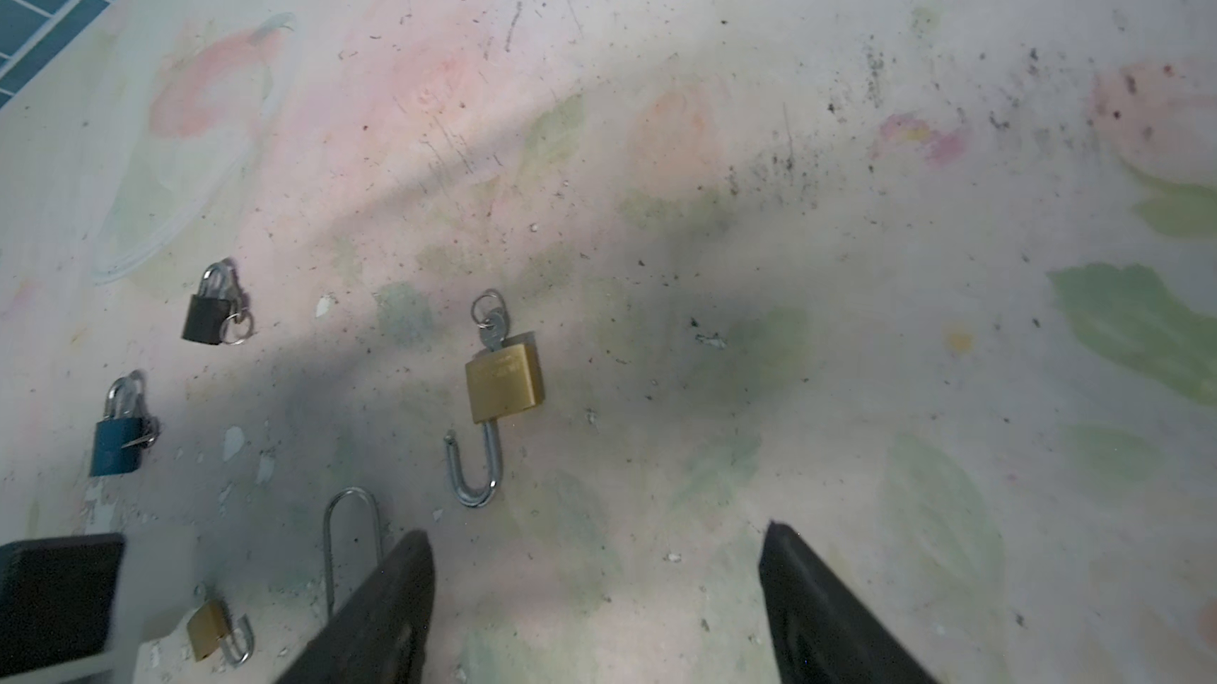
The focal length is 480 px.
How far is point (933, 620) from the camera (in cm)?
15.0
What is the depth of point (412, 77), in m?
0.290
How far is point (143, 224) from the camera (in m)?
0.385
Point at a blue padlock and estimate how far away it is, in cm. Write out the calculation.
Position in the image: (124, 434)
Endpoints: (99, 421), (156, 429)
Size in pixels = √((156 − 99)² + (429 − 421)²) = 58 px
Physical size ≈ 3.8 cm
Distance from the camera = focal length × physical size / size in pixels = 480 × 3.8 / 58 = 31.4 cm
